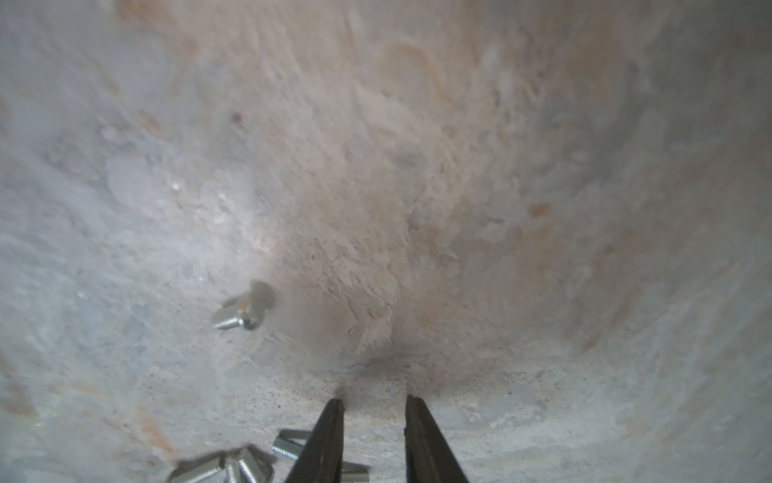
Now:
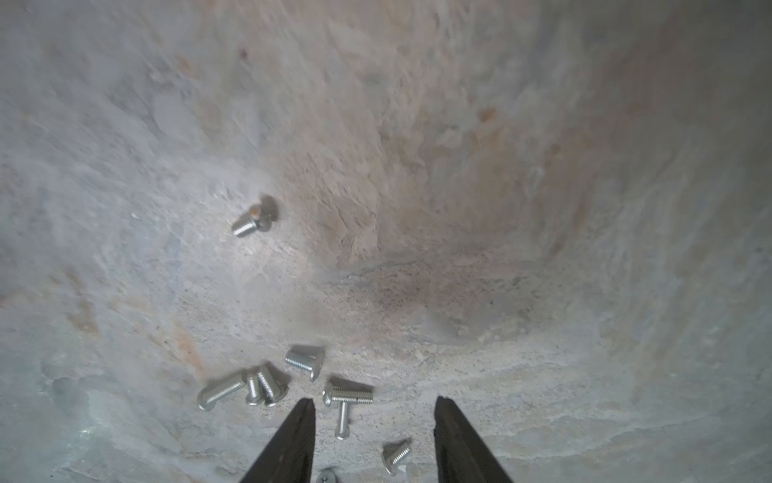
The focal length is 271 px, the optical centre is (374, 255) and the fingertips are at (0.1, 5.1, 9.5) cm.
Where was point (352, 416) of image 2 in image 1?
out of view
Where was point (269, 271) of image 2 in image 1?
[257, 358]
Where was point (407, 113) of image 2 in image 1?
[444, 202]
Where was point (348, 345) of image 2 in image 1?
[346, 430]
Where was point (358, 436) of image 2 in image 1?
out of view
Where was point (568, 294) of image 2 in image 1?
[591, 386]
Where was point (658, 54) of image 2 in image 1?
[744, 160]
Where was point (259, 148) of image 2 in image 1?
[252, 229]
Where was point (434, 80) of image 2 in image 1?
[483, 168]
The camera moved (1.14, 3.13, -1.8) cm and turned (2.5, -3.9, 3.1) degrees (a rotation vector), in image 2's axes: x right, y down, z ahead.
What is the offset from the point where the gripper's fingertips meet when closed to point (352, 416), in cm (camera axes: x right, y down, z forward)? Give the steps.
Match in image 1: out of view, so can't triangulate
Estimated depth ~ 14.1 cm
Right of the camera ~ -1.1 cm
Down from the camera ~ 7.8 cm
From the fingertips = (right, down, depth) - fingertips = (-1.1, 7.8, 14.1) - (0.1, 5.1, 9.5) = (-1.2, 2.7, 4.6) cm
Between the fingers? no
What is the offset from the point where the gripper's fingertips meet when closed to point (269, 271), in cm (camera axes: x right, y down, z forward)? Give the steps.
Match in image 1: (257, 358)
Lens distortion: small
With the camera's turn undone = (257, 358) rotated by (-2.5, 3.9, -3.1) degrees = (282, 375)
Parallax in y = 375 - 271 = 104 px
Pixels from centre = 375 - 255 = 120 px
Depth = (focal length * move down - pixels from centre * move ahead) / parallax = (271 * 3.13 - 120 * (-1.8)) / 104 = (848.23 - (-216)) / 104 = 1064.23 / 104 = 10.2 cm
Right of the camera = (x - centre x) * depth / focal length = (269 - 374) * 10.2 / 271 = -4.0 cm
Down from the camera = (y - centre y) * depth / focal length = (271 - 255) * 10.2 / 271 = 0.6 cm
From the fingertips = (right, down, depth) - fingertips = (-4.0, 0.6, 10.2) - (0.1, 5.1, 9.5) = (-4.1, -4.5, 0.7) cm
Between the fingers? no
